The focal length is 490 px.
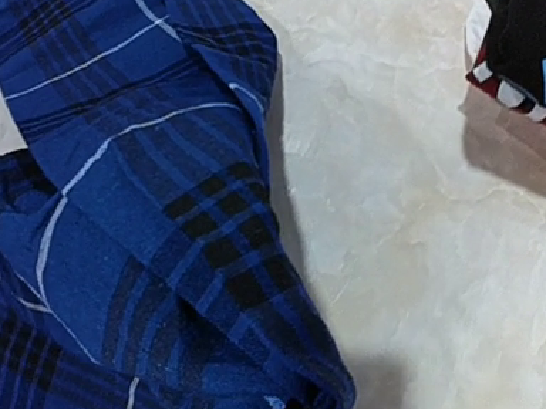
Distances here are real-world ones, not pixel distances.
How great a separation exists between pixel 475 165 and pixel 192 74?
0.155 m

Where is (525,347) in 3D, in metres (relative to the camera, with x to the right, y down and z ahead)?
(0.126, 0.075, 0.217)

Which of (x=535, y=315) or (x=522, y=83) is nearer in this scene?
(x=522, y=83)

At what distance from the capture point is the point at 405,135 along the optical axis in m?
0.245

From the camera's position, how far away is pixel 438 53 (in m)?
0.254

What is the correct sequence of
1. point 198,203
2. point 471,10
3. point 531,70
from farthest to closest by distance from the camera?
point 471,10
point 198,203
point 531,70

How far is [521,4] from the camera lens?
154 mm

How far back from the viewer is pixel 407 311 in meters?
0.226

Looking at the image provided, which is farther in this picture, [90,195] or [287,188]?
[287,188]

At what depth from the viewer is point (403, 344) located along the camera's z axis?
223 mm

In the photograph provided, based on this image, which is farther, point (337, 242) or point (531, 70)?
point (337, 242)

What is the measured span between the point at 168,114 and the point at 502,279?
18.4cm

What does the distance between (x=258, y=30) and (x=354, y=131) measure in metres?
0.078

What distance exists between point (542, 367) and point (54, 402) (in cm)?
25.0

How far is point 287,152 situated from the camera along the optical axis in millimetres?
247

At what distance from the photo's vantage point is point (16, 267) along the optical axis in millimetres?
206

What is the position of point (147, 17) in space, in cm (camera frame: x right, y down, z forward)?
(-7.3, -10.5, 25.6)

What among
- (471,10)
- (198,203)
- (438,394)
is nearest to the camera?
(198,203)

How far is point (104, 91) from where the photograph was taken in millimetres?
244

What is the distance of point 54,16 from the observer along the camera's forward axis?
0.877 feet

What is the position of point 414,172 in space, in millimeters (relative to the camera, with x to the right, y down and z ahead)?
(72, -16, 241)

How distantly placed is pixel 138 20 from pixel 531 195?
0.782 feet

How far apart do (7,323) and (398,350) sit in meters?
0.203
